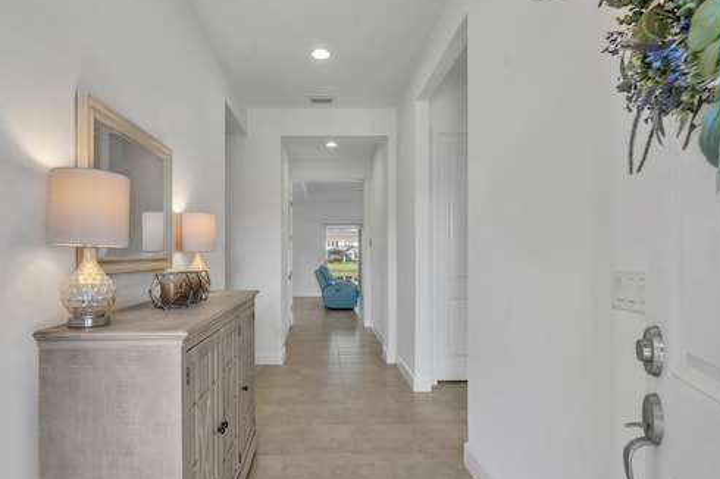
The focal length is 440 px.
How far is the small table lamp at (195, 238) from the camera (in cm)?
268.9
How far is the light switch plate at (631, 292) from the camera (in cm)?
119.0
